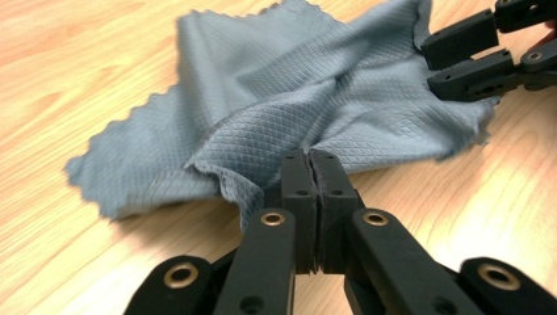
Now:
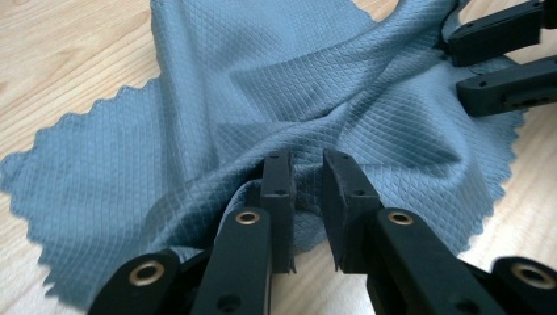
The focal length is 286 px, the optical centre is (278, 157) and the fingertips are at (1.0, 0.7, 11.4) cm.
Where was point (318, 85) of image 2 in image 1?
[308, 70]
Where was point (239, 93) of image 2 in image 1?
[245, 90]
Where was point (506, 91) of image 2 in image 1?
[468, 82]
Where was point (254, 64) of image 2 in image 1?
[255, 68]
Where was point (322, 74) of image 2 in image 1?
[310, 61]
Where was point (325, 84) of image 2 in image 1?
[313, 68]
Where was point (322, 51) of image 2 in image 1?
[308, 43]
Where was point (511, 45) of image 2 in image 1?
[474, 48]
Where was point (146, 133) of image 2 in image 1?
[177, 127]
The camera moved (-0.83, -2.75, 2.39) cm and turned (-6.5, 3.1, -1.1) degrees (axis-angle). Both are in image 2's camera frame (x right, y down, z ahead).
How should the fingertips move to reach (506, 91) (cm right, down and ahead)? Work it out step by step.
In image 1: (468, 82)
Lens distortion: small
Without the rotation = (468, 82) rotated by (6.5, -3.1, 1.1) degrees = (454, 53)
Disparity in x = 454 - 506 = -52 px
Pixels from centre = 454 - 278 = 176 px
Depth = (focal length * move right - pixels from centre * move ahead) / disparity = (286 * (-0.83) - 176 * 2.39) / (-52) = (-237.38 - 420.64) / (-52) = -658.02 / (-52) = 12.7 cm
Right of the camera = (x - centre x) * depth / focal length = (506 - 278) * 12.7 / 286 = 10.1 cm
Down from the camera = (y - centre y) * depth / focal length = (91 - 157) * 12.7 / 286 = -2.9 cm
From the fingertips = (right, down, depth) - fingertips = (10.1, -2.9, 12.7) - (1.0, 0.7, 11.4) = (9.1, -3.6, 1.3) cm
Would the fingertips close on that exact spot? no
